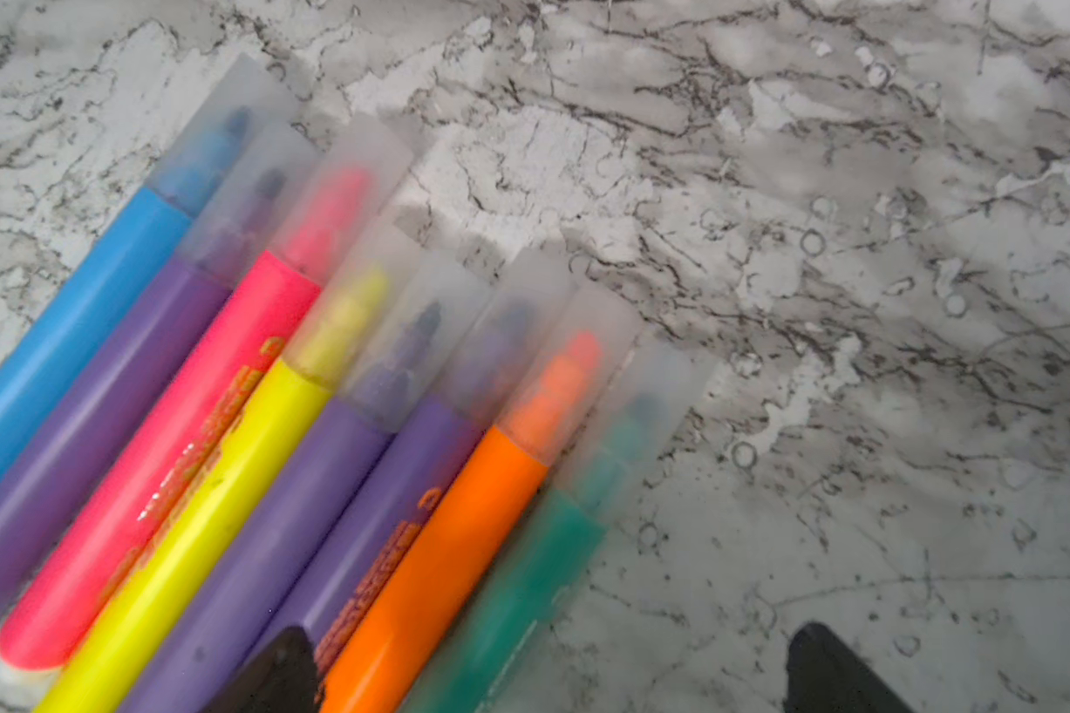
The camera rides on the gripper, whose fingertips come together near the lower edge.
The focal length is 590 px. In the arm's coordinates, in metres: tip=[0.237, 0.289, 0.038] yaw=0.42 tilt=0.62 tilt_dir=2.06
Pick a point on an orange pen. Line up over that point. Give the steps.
Orange pen: at (411, 594)
Going straight down, the gripper lands at: (568, 609)
Gap right in the picture ≈ -0.032 m
Gap up in the picture ≈ 0.004 m
Picture right, in the arm's axes = (cos(yaw), sin(yaw)) = (cos(0.42), sin(0.42)) = (0.913, 0.408)
Picture up, in the arm's axes = (-sin(yaw), cos(yaw)) = (-0.408, 0.913)
Move = gap right * picture right + gap up * picture up = -0.032 * (0.913, 0.408) + 0.004 * (-0.408, 0.913) = (-0.031, -0.009) m
Goal = tip + move = (0.237, 0.289) + (-0.031, -0.009) = (0.206, 0.280) m
Length of the move = sqrt((-0.031)^2 + (-0.009)^2) = 0.032 m
Already lined up (within 0.02 m)? 0.032 >= 0.02, so no
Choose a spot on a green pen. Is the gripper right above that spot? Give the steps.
Green pen: at (467, 686)
Going straight down, the gripper lands at: (568, 609)
Gap right in the picture ≈ -0.020 m
Gap up in the picture ≈ -0.013 m
Picture right, in the arm's axes = (cos(yaw), sin(yaw)) = (cos(0.42), sin(0.42)) = (0.913, 0.408)
Picture up, in the arm's axes = (-sin(yaw), cos(yaw)) = (-0.408, 0.913)
Move = gap right * picture right + gap up * picture up = -0.020 * (0.913, 0.408) + (-0.013) * (-0.408, 0.913) = (-0.013, -0.020) m
Goal = tip + move = (0.237, 0.289) + (-0.013, -0.020) = (0.224, 0.269) m
Length of the move = sqrt((-0.013)^2 + (-0.020)^2) = 0.024 m
Lined up (within 0.02 m)? 0.024 >= 0.02, so no
